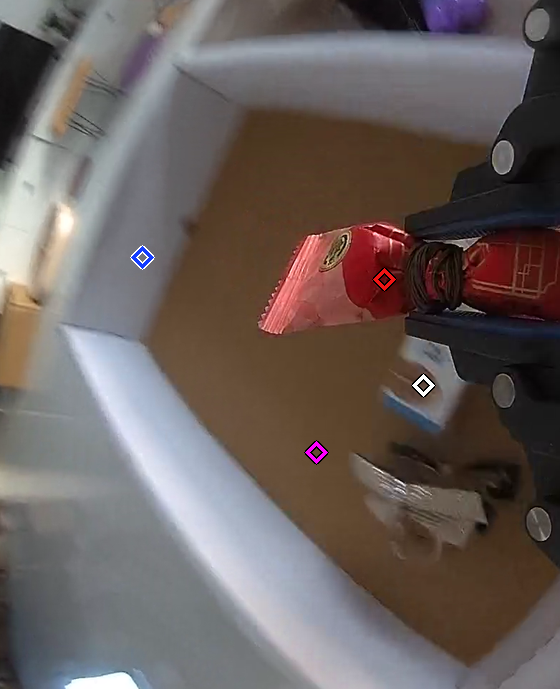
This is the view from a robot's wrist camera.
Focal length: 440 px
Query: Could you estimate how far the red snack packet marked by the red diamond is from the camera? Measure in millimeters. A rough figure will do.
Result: 120 mm
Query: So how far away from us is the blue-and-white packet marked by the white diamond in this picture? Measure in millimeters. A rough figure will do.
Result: 244 mm
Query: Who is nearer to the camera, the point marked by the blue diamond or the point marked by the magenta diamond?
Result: The point marked by the magenta diamond
